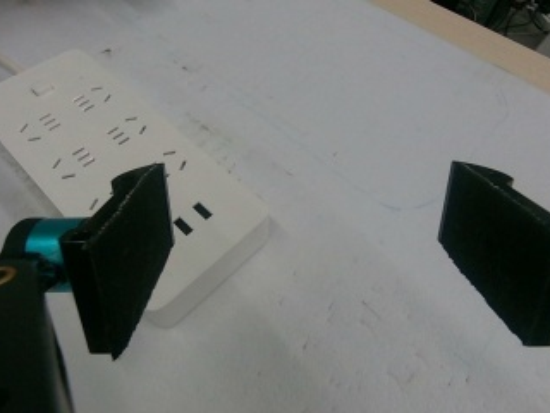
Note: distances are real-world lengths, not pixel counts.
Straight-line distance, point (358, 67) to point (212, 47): 13.3 centimeters.
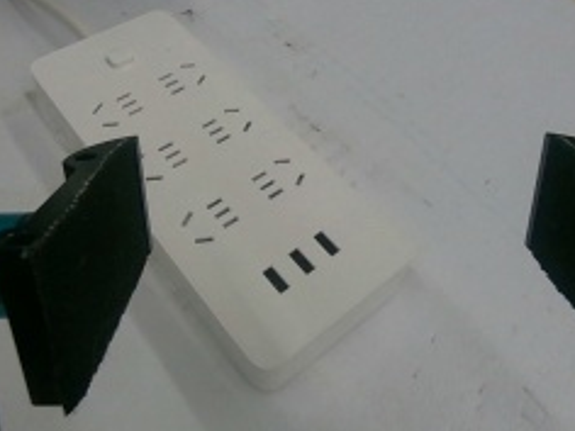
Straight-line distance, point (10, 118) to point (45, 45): 6.4 centimeters.
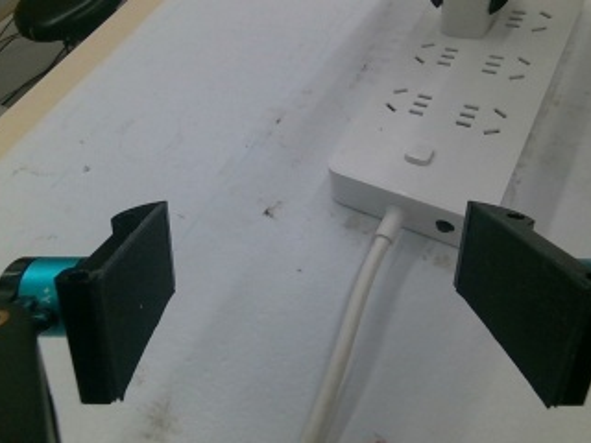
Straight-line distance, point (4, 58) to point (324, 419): 263.1 centimeters.
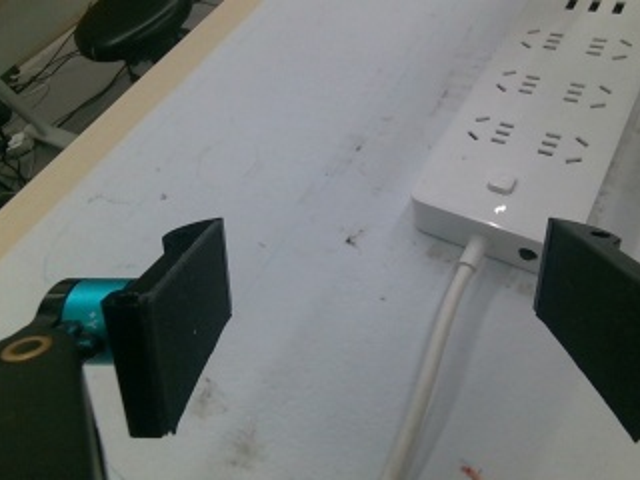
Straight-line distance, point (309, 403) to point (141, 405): 14.3 centimeters.
